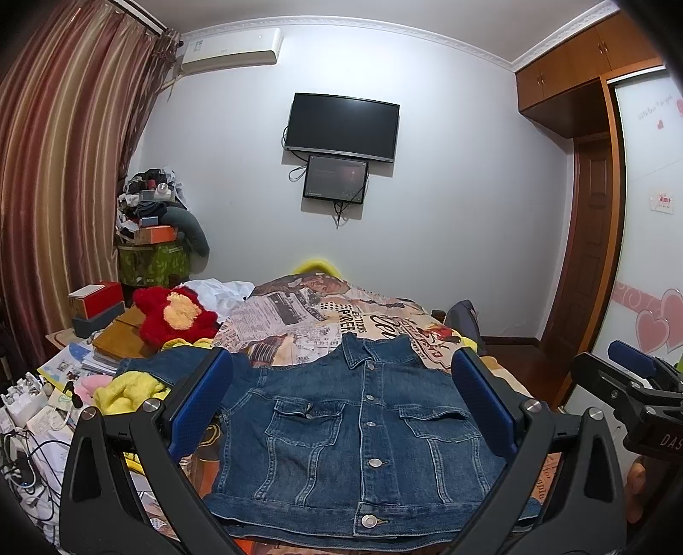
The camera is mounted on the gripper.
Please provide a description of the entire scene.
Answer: The scene is a bedroom viewed from behind a dark gripper with blue pads, with a garment spread out in front of it on a patterned bed. Assorted belongings and cables are piled along the left side, near a striped curtain. An air conditioner and screens are mounted on the far wall, and a wooden door and cabinets stand to the right.
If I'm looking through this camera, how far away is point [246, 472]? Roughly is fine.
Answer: I'd say 27 centimetres.
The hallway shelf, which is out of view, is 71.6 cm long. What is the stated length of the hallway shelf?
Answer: 71.6 cm
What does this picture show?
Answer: The picture shows a bedroom in which a gripper is positioned over clothing laid out on a cluttered bed.
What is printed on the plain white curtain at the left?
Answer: The curtain is striped, not plain white.
